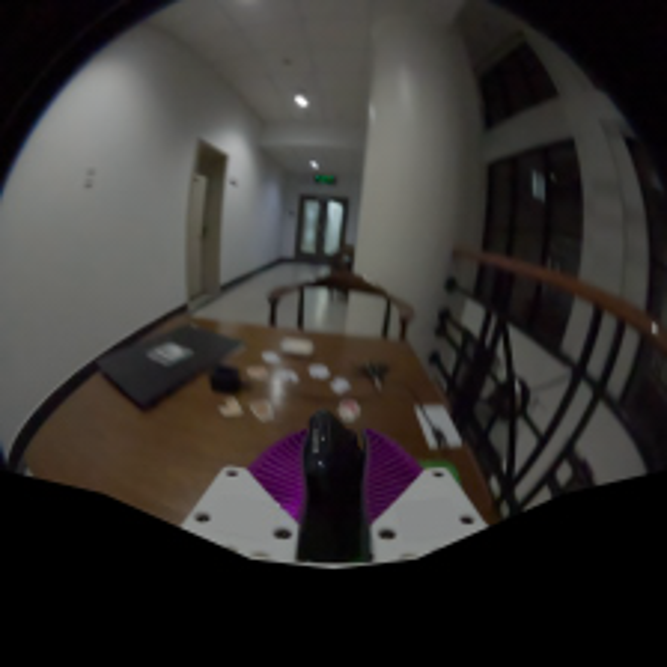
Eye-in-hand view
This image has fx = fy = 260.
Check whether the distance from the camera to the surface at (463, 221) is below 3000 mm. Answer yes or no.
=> Yes
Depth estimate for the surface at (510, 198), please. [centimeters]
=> In camera coordinates, the surface at (510, 198) has a depth of 335.4 cm.
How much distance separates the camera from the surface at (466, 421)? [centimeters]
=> From the viewpoint of this photo, the surface at (466, 421) is 113.8 cm away.
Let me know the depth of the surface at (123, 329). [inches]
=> The surface at (123, 329) appears at a camera distance of 66.7 in.
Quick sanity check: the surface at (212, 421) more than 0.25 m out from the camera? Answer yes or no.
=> Yes
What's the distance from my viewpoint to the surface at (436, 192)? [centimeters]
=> The surface at (436, 192) lies at roughly 121.5 cm from the camera.
